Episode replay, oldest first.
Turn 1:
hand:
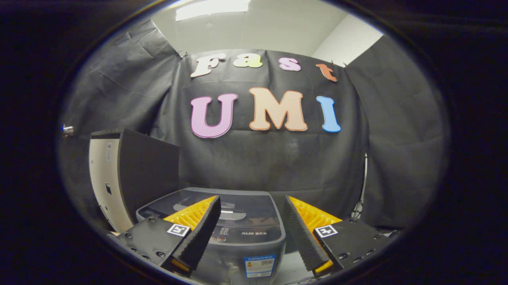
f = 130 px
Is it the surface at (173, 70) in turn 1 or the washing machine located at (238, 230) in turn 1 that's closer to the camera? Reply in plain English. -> Between the surface at (173, 70) in turn 1 and the washing machine located at (238, 230) in turn 1, the lens is nearest to the washing machine located at (238, 230) in turn 1.
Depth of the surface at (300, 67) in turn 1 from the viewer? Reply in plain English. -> By my estimate, the surface at (300, 67) in turn 1 is 81.1 cm from the camera.
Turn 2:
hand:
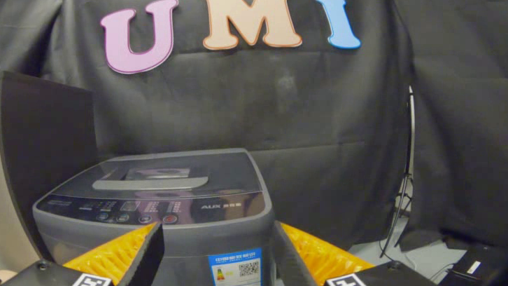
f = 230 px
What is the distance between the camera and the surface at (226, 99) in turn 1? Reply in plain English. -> The distance from the camera to the surface at (226, 99) in turn 1 is 70.7 cm.
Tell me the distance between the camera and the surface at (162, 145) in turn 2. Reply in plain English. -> In camera coordinates, the surface at (162, 145) in turn 2 has a depth of 69.3 cm.
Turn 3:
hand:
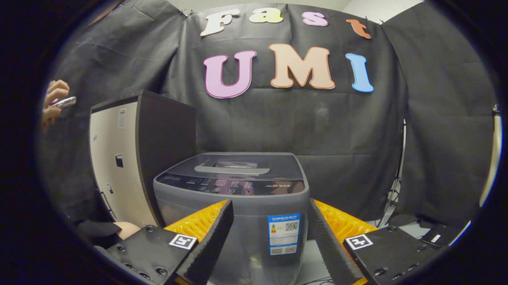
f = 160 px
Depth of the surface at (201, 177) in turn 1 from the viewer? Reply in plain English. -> From where the picture was taken, the surface at (201, 177) in turn 1 is about 66.5 cm away.
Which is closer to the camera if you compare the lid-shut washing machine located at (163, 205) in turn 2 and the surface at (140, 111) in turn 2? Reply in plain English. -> Looking at the lid-shut washing machine located at (163, 205) in turn 2 and the surface at (140, 111) in turn 2, what sits nearer the lens is the lid-shut washing machine located at (163, 205) in turn 2.
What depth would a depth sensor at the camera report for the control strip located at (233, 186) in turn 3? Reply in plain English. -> The camera is separated from the control strip located at (233, 186) in turn 3 by 28.3 cm.
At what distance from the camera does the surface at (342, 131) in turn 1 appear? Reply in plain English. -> The distance from the camera to the surface at (342, 131) in turn 1 is 71.9 cm.
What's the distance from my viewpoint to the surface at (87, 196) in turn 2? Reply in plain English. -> In camera coordinates, the surface at (87, 196) in turn 2 has a depth of 25.7 cm.
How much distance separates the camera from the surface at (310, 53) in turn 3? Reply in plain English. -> From where the picture was taken, the surface at (310, 53) in turn 3 is about 67.0 cm away.
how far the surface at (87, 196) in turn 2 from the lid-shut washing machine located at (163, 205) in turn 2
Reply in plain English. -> The distance from the surface at (87, 196) in turn 2 to the lid-shut washing machine located at (163, 205) in turn 2 is 12.9 cm.
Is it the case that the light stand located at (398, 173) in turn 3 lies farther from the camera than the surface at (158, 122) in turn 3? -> Yep.
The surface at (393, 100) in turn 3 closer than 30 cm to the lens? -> Nope.
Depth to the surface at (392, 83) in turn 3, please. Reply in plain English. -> By my estimate, the surface at (392, 83) in turn 3 is 62.2 cm from the camera.
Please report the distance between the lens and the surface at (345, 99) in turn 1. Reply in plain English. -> The depth of the surface at (345, 99) in turn 1 is 77.5 cm.
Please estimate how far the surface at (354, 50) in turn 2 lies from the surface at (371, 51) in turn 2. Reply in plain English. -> Taking depth into account, the surface at (354, 50) in turn 2 and the surface at (371, 51) in turn 2 are 8.7 cm apart.
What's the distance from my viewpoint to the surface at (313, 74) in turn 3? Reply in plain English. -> The distance between the lens and the surface at (313, 74) in turn 3 is 68.2 cm.
